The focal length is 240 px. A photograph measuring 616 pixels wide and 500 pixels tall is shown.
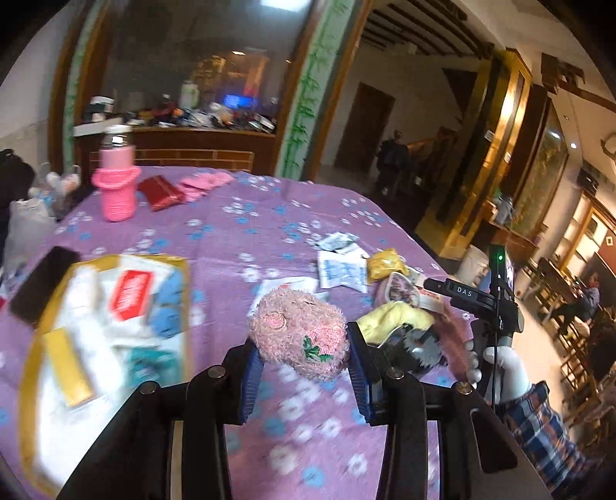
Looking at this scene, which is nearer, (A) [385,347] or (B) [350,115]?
(A) [385,347]

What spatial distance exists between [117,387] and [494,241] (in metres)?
3.022

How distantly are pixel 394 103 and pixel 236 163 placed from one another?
13.853 ft

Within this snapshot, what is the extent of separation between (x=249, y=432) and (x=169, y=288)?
0.178 meters

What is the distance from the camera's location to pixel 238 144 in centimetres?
108.2

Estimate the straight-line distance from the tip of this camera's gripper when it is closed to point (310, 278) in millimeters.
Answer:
249

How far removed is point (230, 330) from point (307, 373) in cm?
18.4

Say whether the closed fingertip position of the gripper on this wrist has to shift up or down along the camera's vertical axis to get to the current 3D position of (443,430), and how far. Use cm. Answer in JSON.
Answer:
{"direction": "down", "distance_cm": 1.9}

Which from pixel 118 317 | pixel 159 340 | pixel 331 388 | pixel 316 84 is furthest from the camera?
pixel 316 84

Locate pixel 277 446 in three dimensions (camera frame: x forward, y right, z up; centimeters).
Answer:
(16.7, -2.4, -16.4)

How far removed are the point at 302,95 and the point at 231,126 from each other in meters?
0.462

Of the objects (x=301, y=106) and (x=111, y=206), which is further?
(x=301, y=106)

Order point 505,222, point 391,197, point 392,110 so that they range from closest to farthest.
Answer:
point 505,222 → point 391,197 → point 392,110

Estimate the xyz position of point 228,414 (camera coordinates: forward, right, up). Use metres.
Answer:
(0.062, -0.024, -0.048)

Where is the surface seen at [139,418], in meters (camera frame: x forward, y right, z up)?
(0.049, -0.052, -0.048)

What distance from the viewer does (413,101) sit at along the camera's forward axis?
11.577ft

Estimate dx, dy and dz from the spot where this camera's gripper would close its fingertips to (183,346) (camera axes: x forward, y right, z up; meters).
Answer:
(0.077, -0.122, -0.047)

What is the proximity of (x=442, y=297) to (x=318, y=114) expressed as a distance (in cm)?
129.1

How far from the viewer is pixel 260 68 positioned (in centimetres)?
98.1

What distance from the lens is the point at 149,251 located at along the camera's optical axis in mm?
326

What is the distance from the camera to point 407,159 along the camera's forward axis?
2.784 metres

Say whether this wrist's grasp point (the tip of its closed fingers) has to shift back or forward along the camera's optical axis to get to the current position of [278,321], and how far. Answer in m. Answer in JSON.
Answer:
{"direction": "back", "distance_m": 0.027}

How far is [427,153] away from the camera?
2.934 m

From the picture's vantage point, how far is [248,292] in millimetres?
318

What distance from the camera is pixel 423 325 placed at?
0.306 metres

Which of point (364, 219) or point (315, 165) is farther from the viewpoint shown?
point (315, 165)

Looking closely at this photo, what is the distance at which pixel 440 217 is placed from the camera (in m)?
2.022
